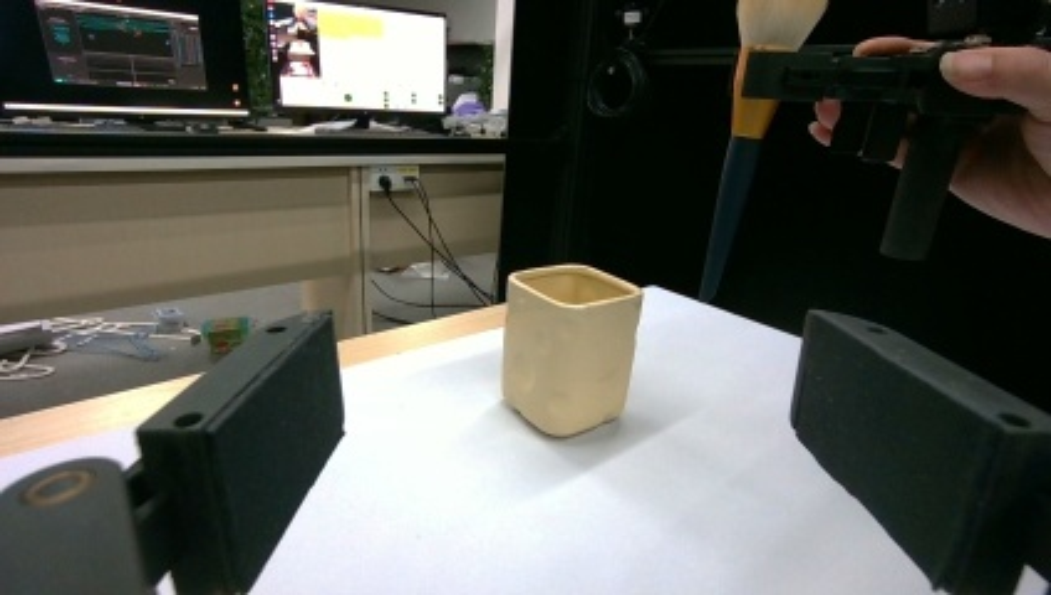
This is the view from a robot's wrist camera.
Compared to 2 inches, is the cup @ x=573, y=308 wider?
yes
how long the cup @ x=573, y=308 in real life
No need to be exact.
Approximately 5 inches.
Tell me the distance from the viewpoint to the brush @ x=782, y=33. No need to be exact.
11 inches.
